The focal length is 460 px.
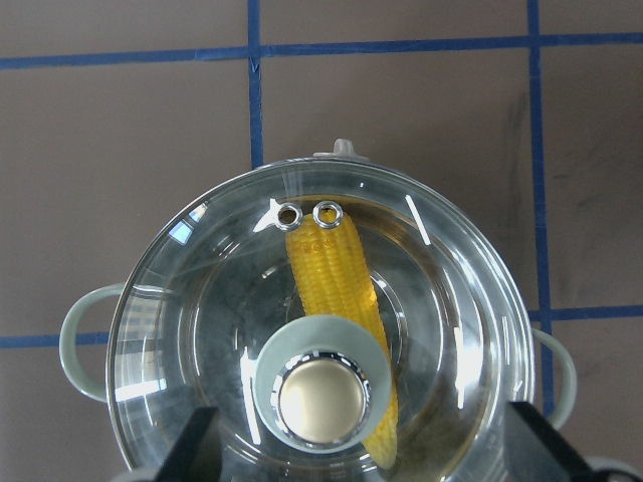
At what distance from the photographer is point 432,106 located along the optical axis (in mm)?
401

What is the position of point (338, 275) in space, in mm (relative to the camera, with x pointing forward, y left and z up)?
(305, -7, -25)

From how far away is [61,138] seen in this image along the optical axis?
0.396 meters

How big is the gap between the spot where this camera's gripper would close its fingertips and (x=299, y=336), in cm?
7.0

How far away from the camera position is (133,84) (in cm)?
39.7

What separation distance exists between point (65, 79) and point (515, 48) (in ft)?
1.276

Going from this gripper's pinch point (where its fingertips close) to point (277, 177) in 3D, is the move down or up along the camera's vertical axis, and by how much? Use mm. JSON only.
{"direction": "up", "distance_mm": 95}

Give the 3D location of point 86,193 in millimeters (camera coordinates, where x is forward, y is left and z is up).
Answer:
(396, 206, 38)

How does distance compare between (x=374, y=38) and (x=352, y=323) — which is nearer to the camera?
(x=352, y=323)

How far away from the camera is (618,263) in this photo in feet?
1.322

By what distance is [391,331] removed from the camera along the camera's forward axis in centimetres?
34.6

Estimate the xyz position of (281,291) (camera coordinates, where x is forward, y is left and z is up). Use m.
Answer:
(0.361, 0.036, -0.042)

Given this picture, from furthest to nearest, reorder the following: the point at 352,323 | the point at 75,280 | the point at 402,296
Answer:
1. the point at 75,280
2. the point at 402,296
3. the point at 352,323

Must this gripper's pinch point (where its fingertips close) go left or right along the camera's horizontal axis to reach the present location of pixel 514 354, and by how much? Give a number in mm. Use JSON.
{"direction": "right", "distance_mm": 98}

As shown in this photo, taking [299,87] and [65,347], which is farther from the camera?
[299,87]

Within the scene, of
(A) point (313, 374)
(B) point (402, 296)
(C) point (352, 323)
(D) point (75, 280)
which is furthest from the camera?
(D) point (75, 280)

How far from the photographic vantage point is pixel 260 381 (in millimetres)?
221

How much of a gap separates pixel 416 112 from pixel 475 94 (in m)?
0.054

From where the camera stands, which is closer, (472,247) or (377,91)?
(472,247)

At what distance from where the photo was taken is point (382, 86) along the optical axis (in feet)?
1.315

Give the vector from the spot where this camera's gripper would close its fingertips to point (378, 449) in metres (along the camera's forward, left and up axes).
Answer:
(0.150, -0.023, -0.081)

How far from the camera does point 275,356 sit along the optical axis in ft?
0.726

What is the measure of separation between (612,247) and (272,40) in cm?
34.5

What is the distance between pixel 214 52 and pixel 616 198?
1.215ft

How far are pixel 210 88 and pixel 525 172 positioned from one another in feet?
0.923

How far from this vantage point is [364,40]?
1.314ft

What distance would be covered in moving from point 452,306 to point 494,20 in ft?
0.855
